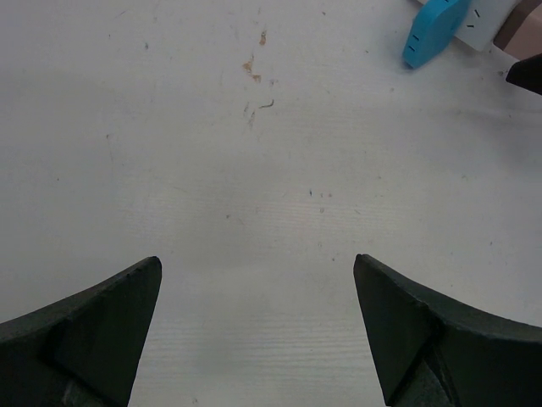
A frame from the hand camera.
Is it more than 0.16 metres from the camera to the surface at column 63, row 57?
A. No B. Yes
B
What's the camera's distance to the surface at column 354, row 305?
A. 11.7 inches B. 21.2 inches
A
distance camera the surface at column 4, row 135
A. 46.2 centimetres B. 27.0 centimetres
B
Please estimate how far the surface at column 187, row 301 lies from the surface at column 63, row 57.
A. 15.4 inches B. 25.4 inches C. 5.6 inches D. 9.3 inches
D
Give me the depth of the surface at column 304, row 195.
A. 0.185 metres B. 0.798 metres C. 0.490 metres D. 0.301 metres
D
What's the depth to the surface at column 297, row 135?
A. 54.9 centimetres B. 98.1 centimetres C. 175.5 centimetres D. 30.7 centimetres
D
